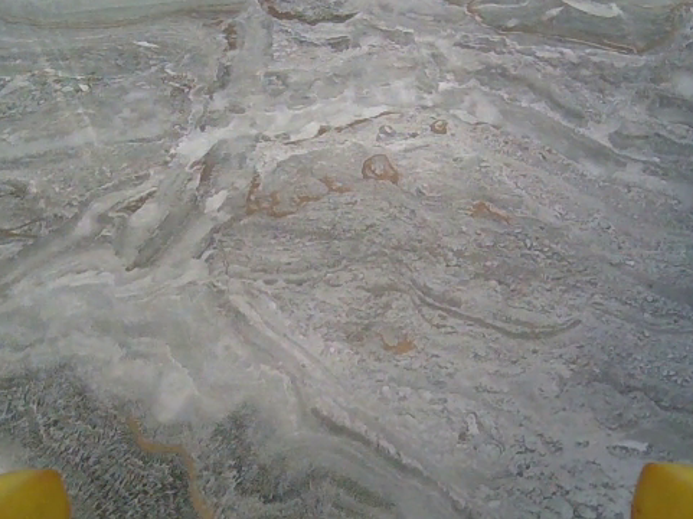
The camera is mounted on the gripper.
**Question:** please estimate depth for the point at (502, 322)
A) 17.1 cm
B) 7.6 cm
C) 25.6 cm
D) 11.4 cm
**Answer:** A

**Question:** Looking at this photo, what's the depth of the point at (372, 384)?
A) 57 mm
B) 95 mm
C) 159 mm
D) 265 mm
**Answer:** C

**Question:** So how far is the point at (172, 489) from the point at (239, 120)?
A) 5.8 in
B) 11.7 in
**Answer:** A

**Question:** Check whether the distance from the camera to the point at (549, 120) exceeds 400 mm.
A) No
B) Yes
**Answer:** A

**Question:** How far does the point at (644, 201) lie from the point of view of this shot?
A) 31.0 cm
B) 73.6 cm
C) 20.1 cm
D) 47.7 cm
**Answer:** C

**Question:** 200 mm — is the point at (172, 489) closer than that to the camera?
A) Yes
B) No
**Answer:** A

